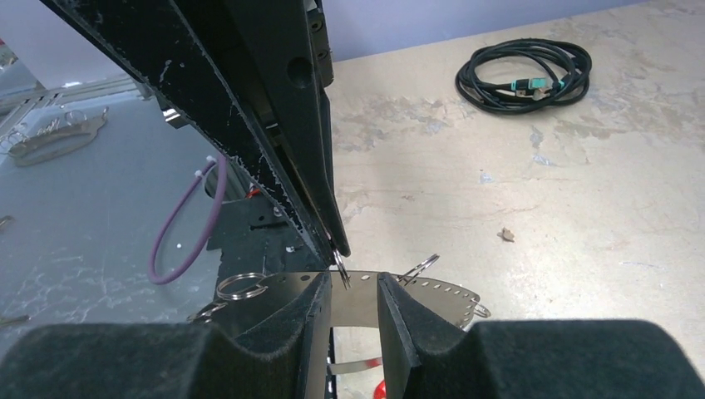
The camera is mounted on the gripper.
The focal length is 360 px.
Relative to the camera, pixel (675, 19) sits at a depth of 555 millimeters.
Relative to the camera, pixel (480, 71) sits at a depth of 539 millimeters.
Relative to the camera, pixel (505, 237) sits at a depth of 344 millimeters.
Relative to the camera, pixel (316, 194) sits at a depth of 134 millimeters.
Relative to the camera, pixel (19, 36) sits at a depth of 723 millimeters.
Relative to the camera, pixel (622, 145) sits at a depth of 399 millimeters.
